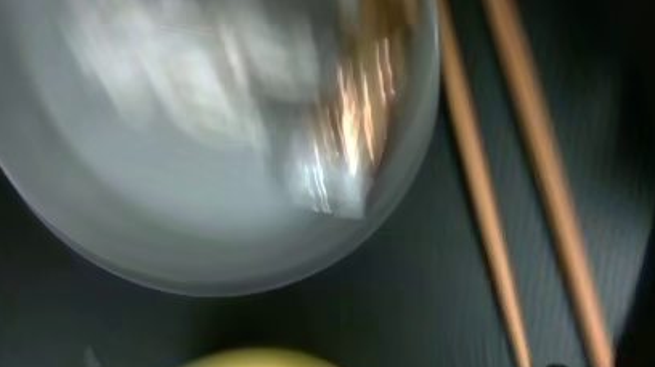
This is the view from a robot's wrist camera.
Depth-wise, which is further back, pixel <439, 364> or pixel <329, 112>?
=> Pixel <439, 364>
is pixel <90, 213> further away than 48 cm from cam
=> No
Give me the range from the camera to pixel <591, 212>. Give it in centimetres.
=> 24.6 cm
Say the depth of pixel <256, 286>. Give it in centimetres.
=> 22.7 cm
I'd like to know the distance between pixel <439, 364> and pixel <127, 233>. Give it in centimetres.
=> 15.6 cm
